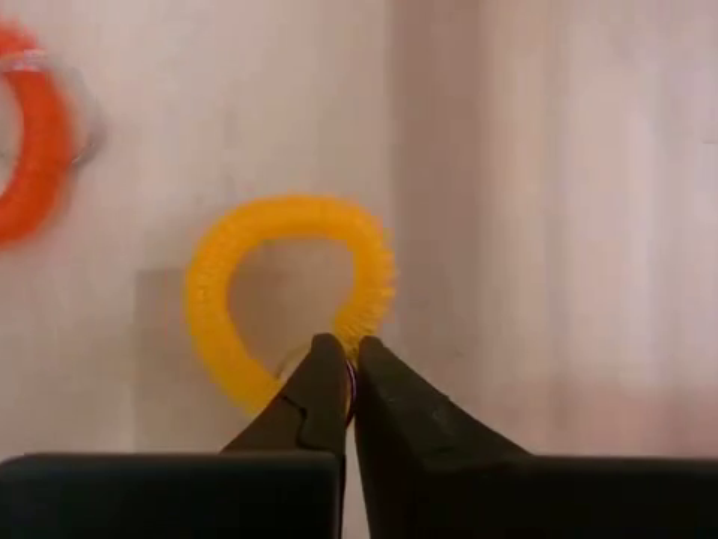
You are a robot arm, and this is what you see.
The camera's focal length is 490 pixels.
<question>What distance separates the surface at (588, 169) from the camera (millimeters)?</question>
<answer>148 mm from the camera.</answer>
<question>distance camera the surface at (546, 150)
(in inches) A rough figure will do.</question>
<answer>The depth is 6 in.</answer>
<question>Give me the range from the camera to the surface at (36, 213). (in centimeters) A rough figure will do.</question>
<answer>Looks like 10 cm.</answer>
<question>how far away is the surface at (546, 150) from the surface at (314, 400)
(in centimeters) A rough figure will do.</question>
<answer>About 11 cm, straight-line.</answer>
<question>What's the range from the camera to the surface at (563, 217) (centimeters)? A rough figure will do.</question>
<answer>Approximately 15 cm.</answer>
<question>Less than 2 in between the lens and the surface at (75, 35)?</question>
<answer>nope</answer>
